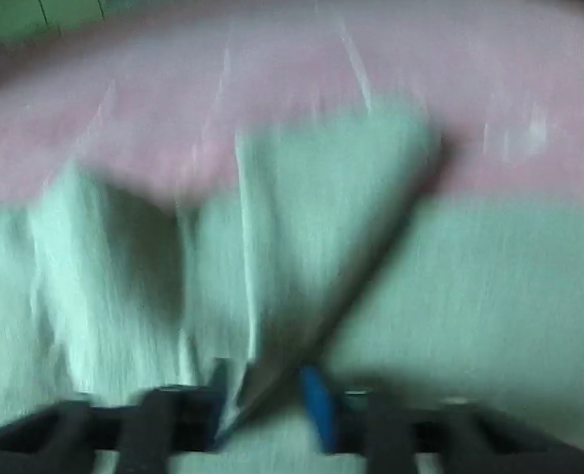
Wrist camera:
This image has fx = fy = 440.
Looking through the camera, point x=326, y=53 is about 576 mm away.
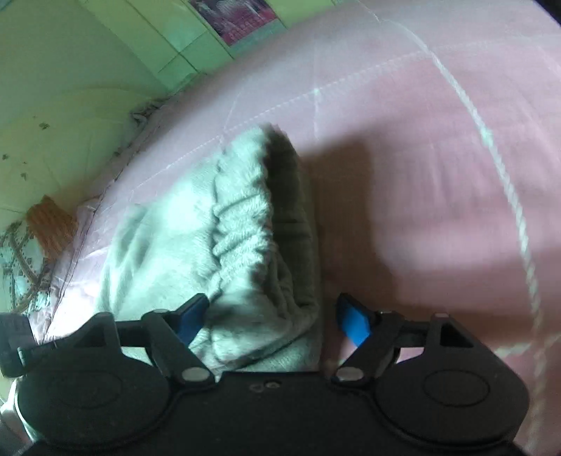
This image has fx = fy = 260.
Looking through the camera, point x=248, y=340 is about 119 mm away.
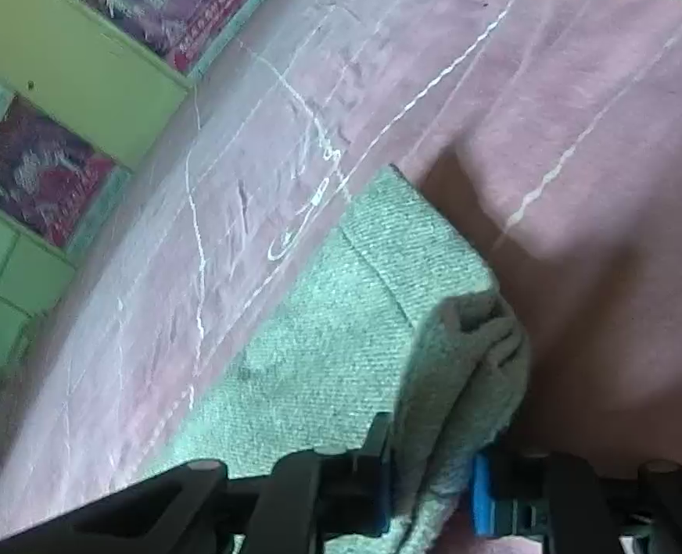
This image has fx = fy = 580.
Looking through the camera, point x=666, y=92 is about 176 mm away.
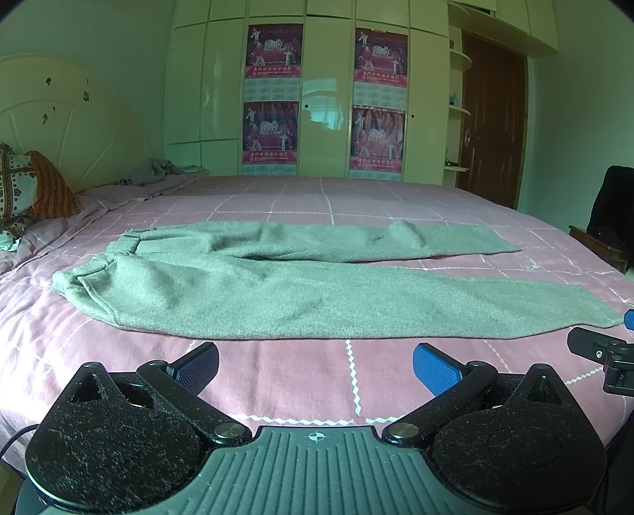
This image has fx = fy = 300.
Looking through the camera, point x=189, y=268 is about 414 mm away.
